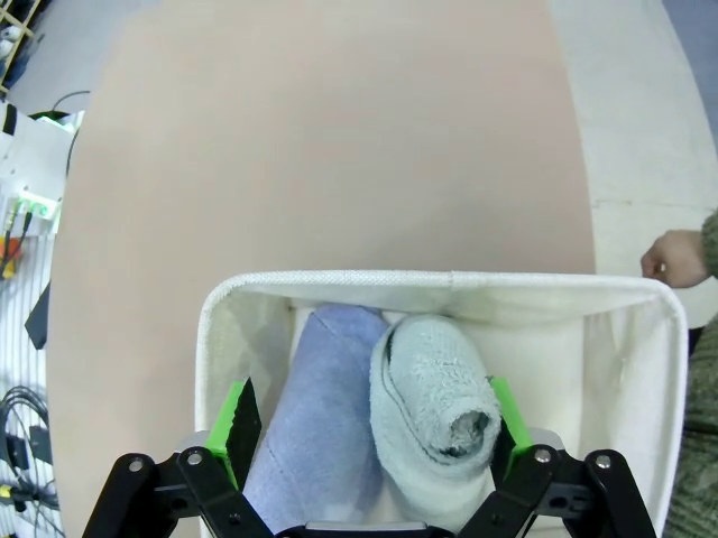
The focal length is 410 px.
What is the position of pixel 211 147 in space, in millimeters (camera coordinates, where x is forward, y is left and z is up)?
(390, 159, 136)

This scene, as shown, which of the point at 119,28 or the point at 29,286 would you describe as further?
the point at 29,286

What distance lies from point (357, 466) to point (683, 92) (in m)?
1.769

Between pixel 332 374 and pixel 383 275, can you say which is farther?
pixel 332 374

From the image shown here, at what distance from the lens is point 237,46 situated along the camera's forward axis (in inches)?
16.10

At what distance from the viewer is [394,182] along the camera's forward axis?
355mm

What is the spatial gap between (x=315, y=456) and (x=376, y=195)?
226 mm

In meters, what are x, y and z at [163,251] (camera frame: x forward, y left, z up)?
(0.382, 0.205, 0.027)

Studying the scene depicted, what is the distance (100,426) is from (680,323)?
52.7 centimetres

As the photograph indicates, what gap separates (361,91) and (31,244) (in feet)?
2.219

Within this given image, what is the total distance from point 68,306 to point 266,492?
36.4 centimetres

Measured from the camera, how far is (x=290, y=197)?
36.9cm

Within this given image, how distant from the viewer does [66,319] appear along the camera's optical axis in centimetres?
39.0

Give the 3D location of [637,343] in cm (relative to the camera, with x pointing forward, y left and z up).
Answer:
(22.0, -17.6, -4.3)

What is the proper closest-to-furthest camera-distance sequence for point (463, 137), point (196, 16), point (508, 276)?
point (508, 276) < point (463, 137) < point (196, 16)

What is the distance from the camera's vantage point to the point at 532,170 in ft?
1.106

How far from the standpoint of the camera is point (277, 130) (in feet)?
1.252

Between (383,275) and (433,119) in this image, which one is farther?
(433,119)

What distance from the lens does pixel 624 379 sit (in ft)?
0.753

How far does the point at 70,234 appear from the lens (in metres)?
0.407

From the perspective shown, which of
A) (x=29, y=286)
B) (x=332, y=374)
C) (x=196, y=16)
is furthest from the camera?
(x=29, y=286)

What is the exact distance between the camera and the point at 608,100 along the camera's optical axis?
1.176 metres

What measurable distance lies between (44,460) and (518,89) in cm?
90.5
